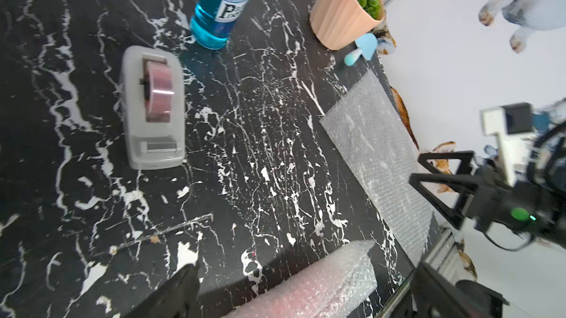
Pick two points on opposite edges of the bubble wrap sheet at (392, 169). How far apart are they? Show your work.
Real span ≈ 41.0 cm
Edges: (345, 94), (429, 228)
Span in pixels = √((429 − 345)² + (228 − 94)²) = 158 px
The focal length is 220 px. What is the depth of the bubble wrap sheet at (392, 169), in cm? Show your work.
Distance = focal length × real span / span in pixels = 220 × 41.0 / 158 = 57.1 cm
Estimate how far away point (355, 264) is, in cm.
32.1
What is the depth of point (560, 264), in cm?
53.6
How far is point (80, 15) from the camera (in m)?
0.245
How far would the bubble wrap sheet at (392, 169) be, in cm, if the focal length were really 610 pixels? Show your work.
Distance = focal length × real span / span in pixels = 610 × 41.0 / 158 = 158.3 cm
